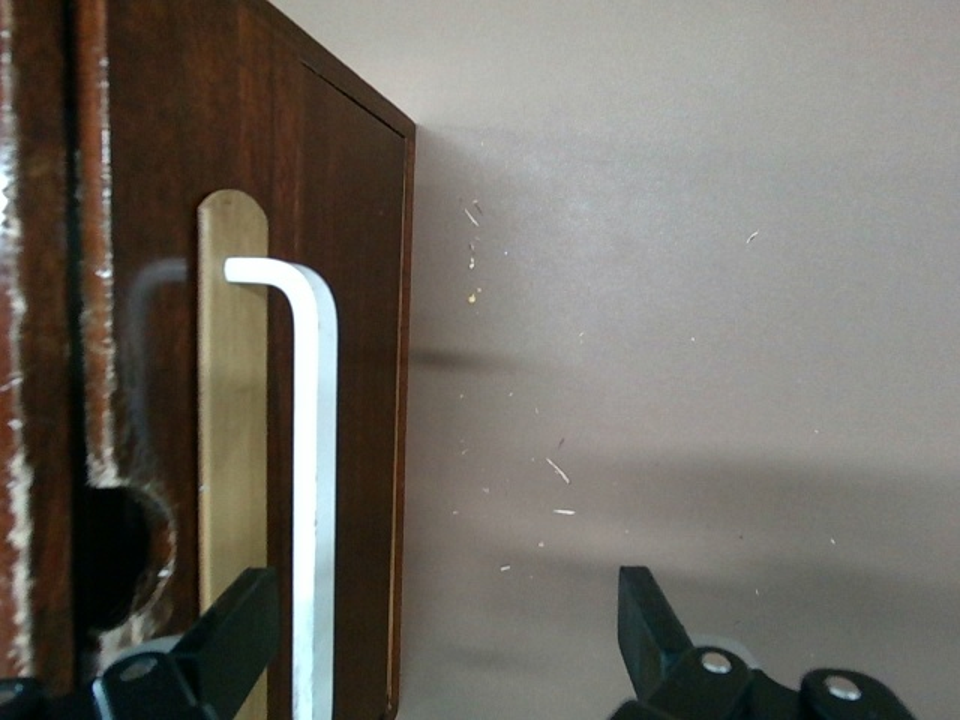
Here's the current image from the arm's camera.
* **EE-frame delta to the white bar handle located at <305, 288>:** left by 0.042 m, up by 0.084 m, forward by 0.012 m
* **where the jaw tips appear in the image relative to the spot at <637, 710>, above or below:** above
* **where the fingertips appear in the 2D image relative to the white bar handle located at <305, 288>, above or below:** below
